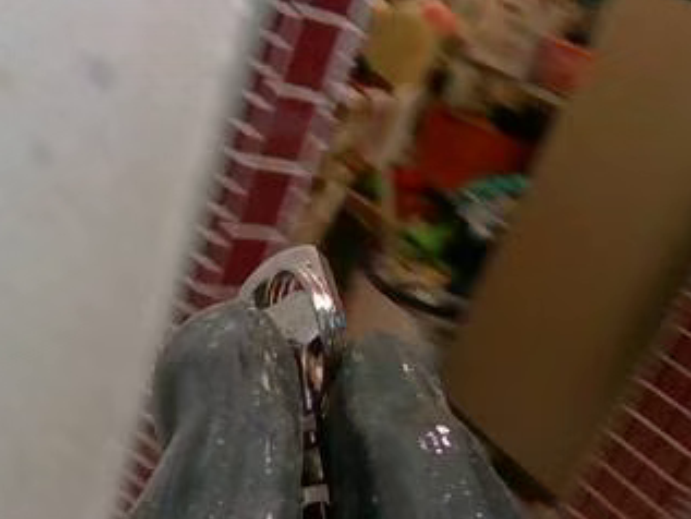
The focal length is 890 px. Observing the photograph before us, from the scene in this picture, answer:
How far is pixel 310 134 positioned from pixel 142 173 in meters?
0.12

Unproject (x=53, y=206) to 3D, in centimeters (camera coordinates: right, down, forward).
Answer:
(-20.1, -3.7, 59.5)

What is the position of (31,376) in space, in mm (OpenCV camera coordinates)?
(-237, 87, 639)

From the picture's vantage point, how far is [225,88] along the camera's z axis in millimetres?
619

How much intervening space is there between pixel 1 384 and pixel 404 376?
60.6cm

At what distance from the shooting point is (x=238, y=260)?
25.64 inches

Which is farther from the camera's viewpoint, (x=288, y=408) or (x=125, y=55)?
(x=125, y=55)

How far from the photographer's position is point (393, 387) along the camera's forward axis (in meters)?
0.08

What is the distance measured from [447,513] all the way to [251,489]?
0.01 metres

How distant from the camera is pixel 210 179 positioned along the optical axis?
63.6 centimetres

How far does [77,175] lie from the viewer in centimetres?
59.5

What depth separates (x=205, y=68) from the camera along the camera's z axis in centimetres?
61.0

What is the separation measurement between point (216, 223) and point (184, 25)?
5.40 inches

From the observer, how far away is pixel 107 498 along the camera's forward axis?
2.370 ft

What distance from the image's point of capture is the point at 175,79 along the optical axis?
1.976ft

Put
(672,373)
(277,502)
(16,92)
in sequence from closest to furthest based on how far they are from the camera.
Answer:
(277,502), (16,92), (672,373)

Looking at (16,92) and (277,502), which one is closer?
(277,502)
